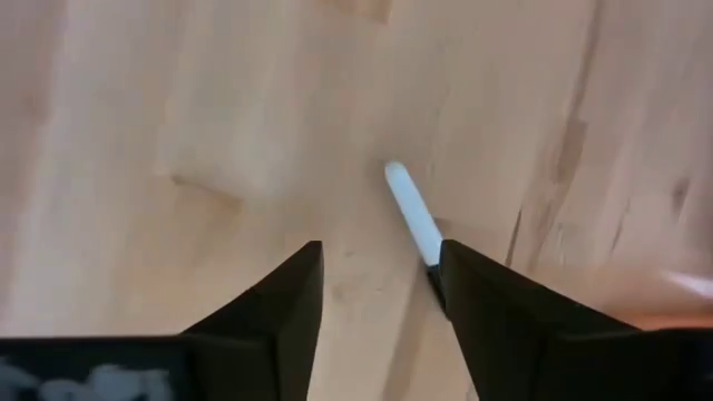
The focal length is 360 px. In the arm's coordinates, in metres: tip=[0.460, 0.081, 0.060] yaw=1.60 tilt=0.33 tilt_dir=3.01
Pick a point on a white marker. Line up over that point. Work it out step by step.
White marker: at (412, 205)
Spot straight below the gripper: (369, 232)
Offset right in the picture ≈ 0.020 m
Offset up in the picture ≈ 0.013 m
Picture right, in the arm's axes = (cos(yaw), sin(yaw)) = (cos(1.60), sin(1.60)) = (-0.029, 1.000)
Picture up, in the arm's axes = (-sin(yaw), cos(yaw)) = (-1.000, -0.029)
Move = offset right × picture right + offset up × picture up = 0.020 × (-0.029, 1.000) + 0.013 × (-1.000, -0.029) = (-0.014, 0.020) m
Target = tip + move = (0.460, 0.081) + (-0.014, 0.020) = (0.446, 0.101) m
Distance to move = √((-0.014)² + 0.020²) = 0.024 m
Already lined up (within 0.02 m)? 0.024 ≥ 0.02, so no
